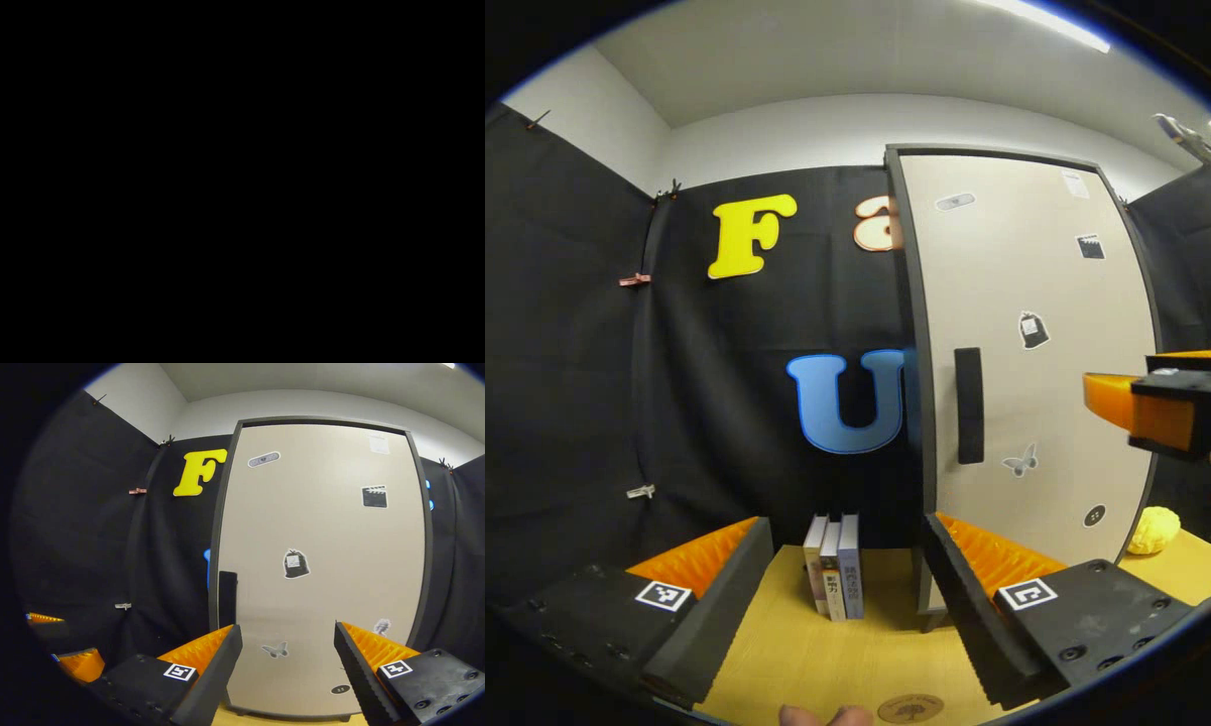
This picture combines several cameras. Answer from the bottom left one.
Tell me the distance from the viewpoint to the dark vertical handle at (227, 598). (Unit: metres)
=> 0.277 m
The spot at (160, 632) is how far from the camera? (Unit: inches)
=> 32.5 in
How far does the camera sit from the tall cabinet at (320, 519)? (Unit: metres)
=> 0.241 m
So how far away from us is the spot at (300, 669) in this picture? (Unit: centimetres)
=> 23.9 cm
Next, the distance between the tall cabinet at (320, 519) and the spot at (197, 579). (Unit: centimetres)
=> 70.0 cm
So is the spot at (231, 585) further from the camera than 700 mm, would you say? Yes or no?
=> No
